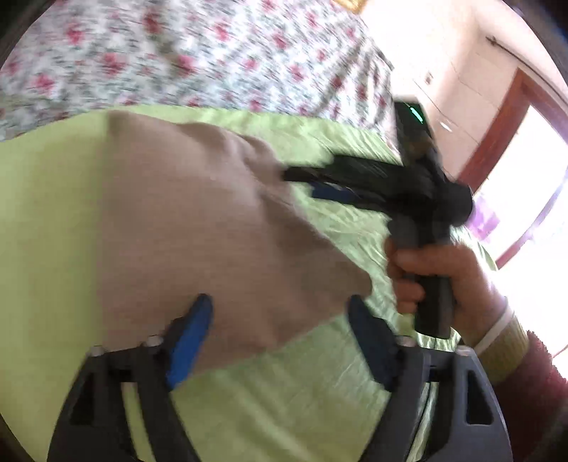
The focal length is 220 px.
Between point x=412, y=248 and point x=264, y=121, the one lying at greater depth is point x=264, y=121.
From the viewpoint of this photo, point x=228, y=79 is 364 millimetres away.
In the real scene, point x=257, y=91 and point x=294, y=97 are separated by 110 millimetres, point to point.
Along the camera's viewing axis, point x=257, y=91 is 423 millimetres out.
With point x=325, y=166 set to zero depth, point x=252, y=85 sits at 241 millimetres.
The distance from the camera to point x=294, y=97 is 484 millimetres.
